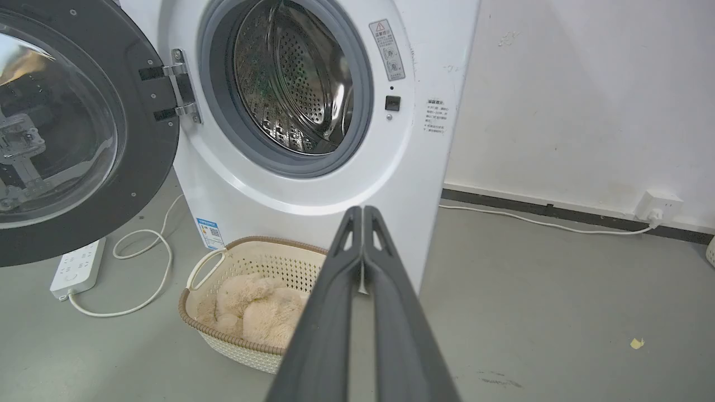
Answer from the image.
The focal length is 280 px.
[INFO] d(the surface at (541,201), the surface at (278,248)): 34.6 in
[INFO] camera depth of the surface at (278,248): 25.4 in
[INFO] the surface at (369,100) depth from viewpoint: 16.9 in
[INFO] range the surface at (369,100) to the surface at (164,223): 34.6 in
[INFO] farthest of the surface at (164,223) and the surface at (199,213): the surface at (164,223)
[INFO] lens-to-surface at (295,45) distance: 28.5 in
[INFO] camera-to-surface at (341,110) distance: 33.4 in
[INFO] the surface at (541,201) depth (from camera): 36.6 in
